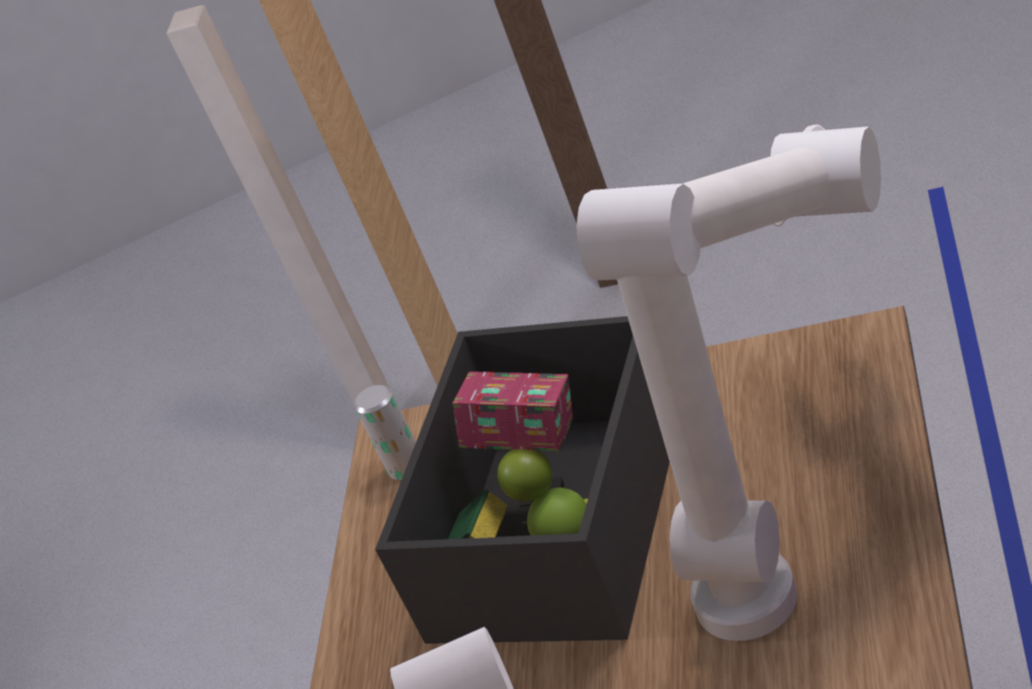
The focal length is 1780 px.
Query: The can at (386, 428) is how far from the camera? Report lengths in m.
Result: 2.34
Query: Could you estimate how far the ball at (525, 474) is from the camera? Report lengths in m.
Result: 2.13
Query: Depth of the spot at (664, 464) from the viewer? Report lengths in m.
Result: 2.24
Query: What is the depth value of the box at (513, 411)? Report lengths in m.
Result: 2.13
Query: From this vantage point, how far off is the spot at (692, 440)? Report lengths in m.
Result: 1.87
